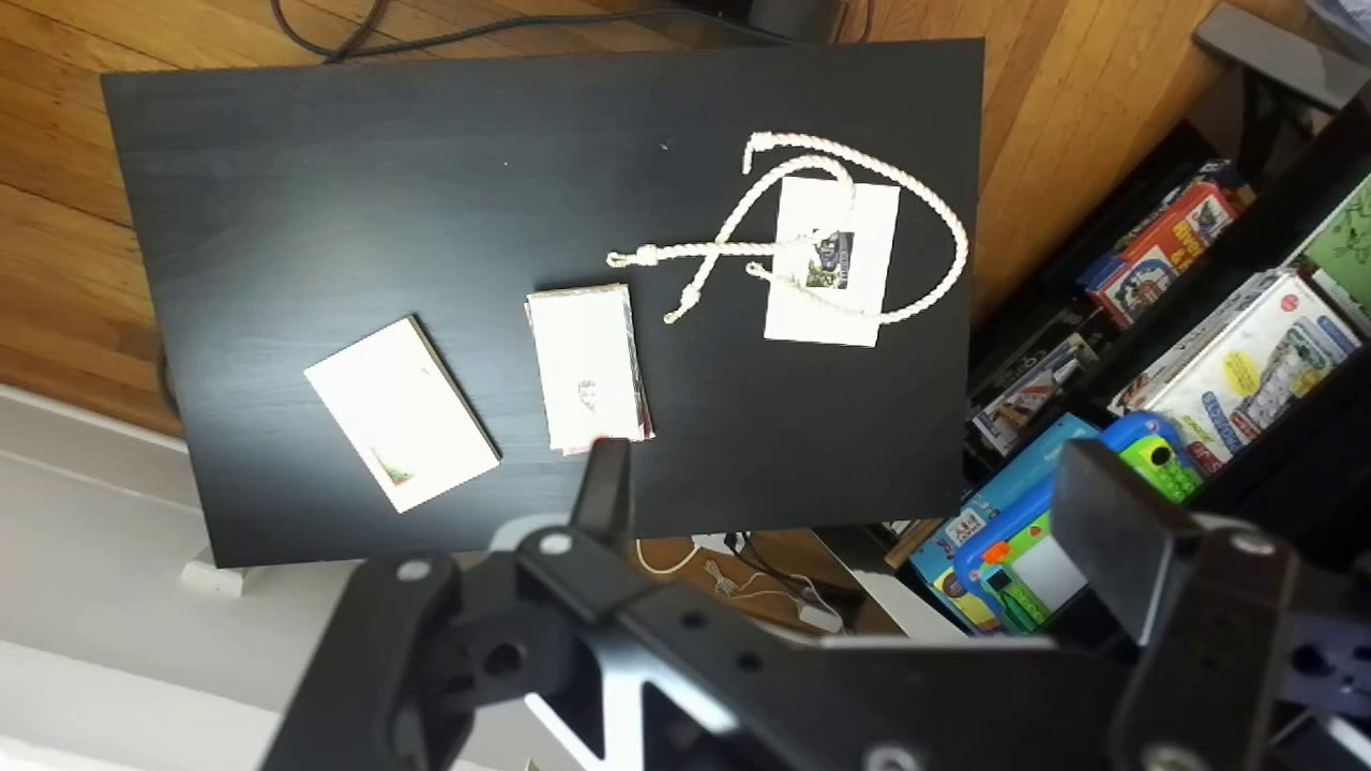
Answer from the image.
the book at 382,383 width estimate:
14.1 centimeters
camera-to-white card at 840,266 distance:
88.2 centimeters
